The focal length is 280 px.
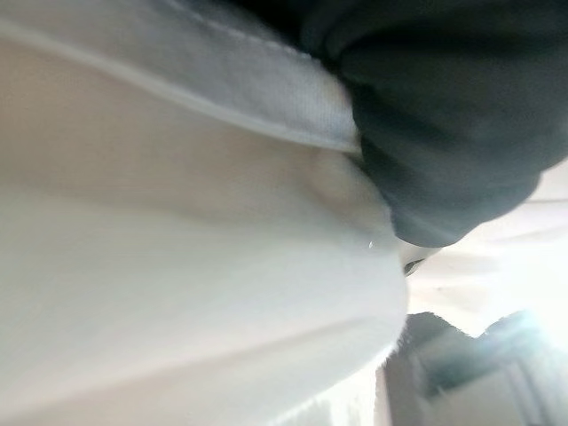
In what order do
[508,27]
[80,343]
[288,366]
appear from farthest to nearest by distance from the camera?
[288,366] → [80,343] → [508,27]

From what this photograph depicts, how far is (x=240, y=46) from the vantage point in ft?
0.20

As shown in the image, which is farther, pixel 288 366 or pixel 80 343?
pixel 288 366

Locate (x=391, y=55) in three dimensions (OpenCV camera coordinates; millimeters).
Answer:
(17, -29, 48)

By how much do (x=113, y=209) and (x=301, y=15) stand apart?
5.7cm

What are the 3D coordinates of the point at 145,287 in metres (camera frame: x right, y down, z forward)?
(-0.036, 0.015, 0.067)

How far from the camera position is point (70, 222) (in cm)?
6.1

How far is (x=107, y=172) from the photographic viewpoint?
0.207ft

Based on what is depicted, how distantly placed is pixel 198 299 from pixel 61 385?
1.32 inches

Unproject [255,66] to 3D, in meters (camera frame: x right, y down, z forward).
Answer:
(-0.008, -0.036, 0.062)

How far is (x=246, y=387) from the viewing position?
82 millimetres

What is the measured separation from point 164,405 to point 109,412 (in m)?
0.01

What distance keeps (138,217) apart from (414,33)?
2.63 inches

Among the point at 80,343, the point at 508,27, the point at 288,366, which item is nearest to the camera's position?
the point at 508,27

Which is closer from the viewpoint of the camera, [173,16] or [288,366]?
[173,16]

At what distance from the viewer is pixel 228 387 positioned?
0.262 feet

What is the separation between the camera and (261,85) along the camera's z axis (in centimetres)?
6.3

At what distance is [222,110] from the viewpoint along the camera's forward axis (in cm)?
6.4

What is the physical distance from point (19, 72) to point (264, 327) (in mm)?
80

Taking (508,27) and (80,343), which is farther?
(80,343)

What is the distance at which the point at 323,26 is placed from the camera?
0.165 ft

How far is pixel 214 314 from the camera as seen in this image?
7.5cm

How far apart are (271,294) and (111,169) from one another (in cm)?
5.1
